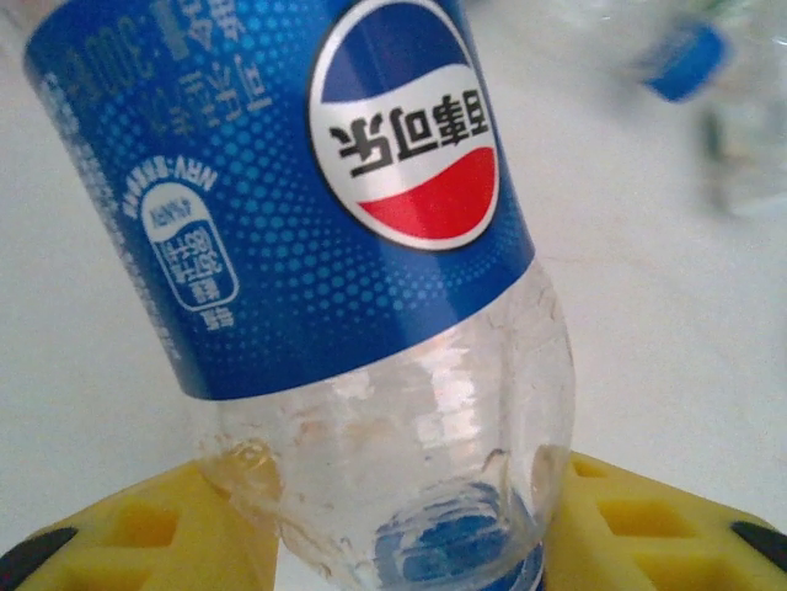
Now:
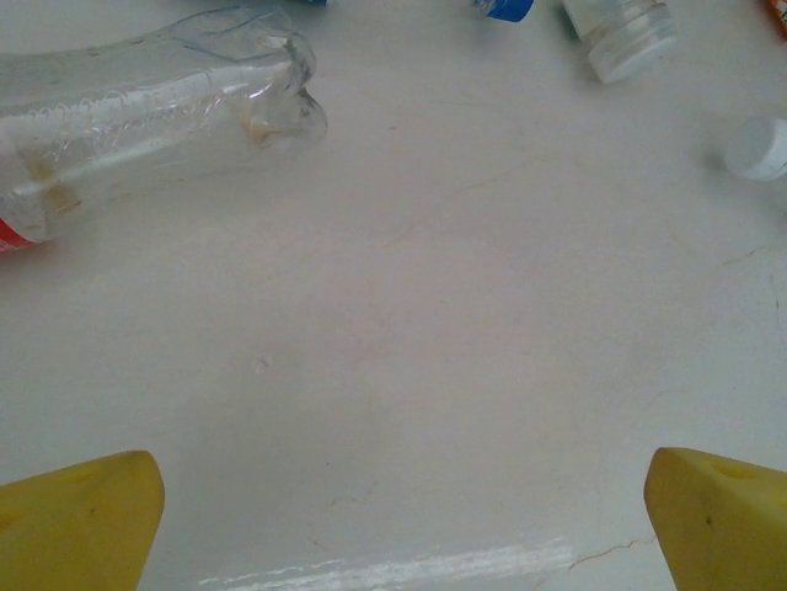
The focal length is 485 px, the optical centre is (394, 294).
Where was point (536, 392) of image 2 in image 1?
hidden
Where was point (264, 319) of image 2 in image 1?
hidden
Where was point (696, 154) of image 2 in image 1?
out of view
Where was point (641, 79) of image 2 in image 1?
[761, 225]
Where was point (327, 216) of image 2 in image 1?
hidden
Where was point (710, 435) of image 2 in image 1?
out of view
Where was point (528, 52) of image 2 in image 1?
[658, 146]
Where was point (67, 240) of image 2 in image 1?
hidden
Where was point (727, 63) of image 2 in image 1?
out of view
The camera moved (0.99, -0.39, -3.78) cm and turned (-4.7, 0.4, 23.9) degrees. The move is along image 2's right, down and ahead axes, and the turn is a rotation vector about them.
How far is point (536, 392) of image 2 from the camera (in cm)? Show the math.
In image 1: hidden, so can't triangulate
Depth ≈ 23.8 cm
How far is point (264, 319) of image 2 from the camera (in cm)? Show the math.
In image 1: hidden, so can't triangulate
Depth ≈ 21.1 cm
